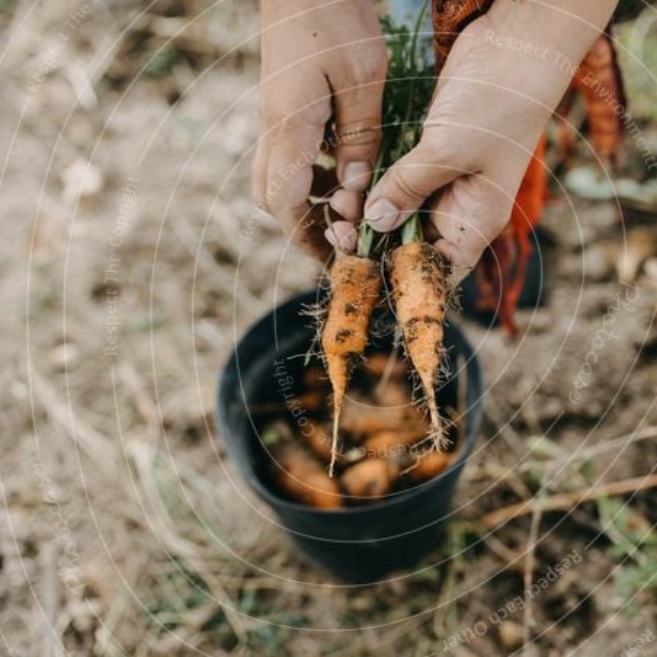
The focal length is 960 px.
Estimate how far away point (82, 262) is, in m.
1.04
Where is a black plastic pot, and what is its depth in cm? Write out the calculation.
Pixel: (337, 528)
Endpoints: (242, 339), (428, 551)
Size in pixels = √((428 - 242)² + (551 - 339)²) = 282 px
Physical size ≈ 24.0 cm
Distance = focal length · physical size / size in pixels = 960 · 24.0 / 282 = 81.7 cm
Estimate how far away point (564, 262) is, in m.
1.04
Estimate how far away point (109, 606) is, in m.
0.89
